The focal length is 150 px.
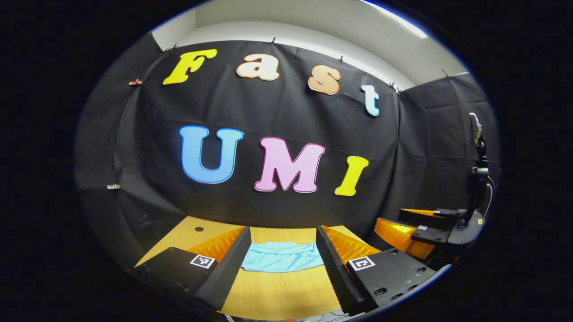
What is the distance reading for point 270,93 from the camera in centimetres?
66.3

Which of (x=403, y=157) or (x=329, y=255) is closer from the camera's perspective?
(x=329, y=255)

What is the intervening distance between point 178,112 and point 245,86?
1.290 feet

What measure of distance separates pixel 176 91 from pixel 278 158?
0.75 meters

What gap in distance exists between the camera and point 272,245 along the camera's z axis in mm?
633

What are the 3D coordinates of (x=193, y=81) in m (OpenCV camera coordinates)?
(-0.516, -0.529, 0.542)

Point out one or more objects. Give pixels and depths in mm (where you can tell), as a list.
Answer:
- light blue shirt (282, 258): 534 mm
- wooden table (277, 295)

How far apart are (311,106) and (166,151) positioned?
0.84 metres

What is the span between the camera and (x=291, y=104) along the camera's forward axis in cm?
69.3

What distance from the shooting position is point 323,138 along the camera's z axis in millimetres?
751

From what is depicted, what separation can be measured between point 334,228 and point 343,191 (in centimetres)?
32.4

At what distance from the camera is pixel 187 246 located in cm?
44.9

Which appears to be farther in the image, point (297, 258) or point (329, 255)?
point (297, 258)

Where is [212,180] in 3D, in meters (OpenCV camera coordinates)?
(-0.370, 0.093, 0.656)

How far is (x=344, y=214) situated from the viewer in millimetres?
863

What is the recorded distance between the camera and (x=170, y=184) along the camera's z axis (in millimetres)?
602

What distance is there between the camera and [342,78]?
28.22 inches
